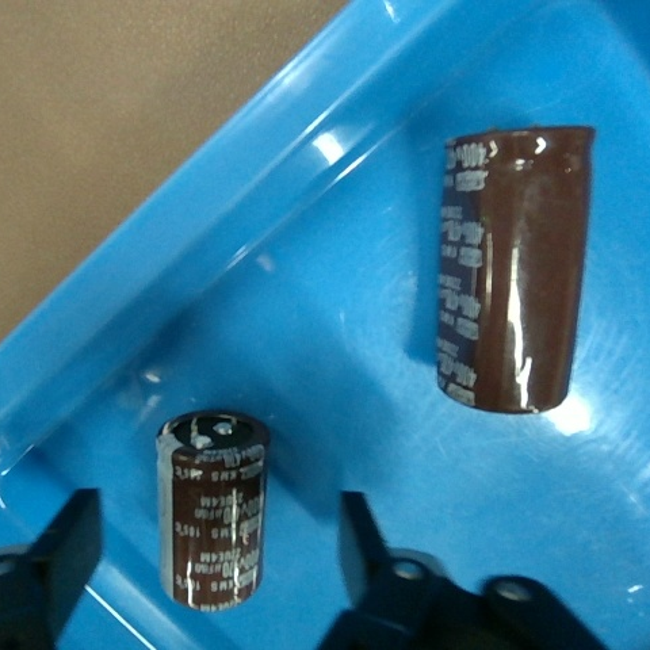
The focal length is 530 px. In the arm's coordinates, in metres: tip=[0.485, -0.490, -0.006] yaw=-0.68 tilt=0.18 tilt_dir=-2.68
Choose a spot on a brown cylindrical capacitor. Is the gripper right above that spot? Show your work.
Brown cylindrical capacitor: pixel (213, 508)
Where the gripper would land: (219, 529)
Offset right in the picture: about 0.004 m
Offset up in the picture: about 0.027 m
Picture right, in the arm's axes = (cos(yaw), sin(yaw)) = (cos(-0.68), sin(-0.68)) = (0.778, -0.629)
Picture up, in the arm's axes = (-sin(yaw), cos(yaw)) = (0.629, 0.778)
Move = offset right * picture right + offset up * picture up = 0.004 * (0.778, -0.629) + 0.027 * (0.629, 0.778) = (0.020, 0.018) m
Target = tip + move = (0.485, -0.490) + (0.020, 0.018) = (0.505, -0.472) m
Length of the move = sqrt(0.020^2 + 0.018^2) = 0.027 m
Lined up (within 0.02 m)? 0.027 >= 0.02, so no
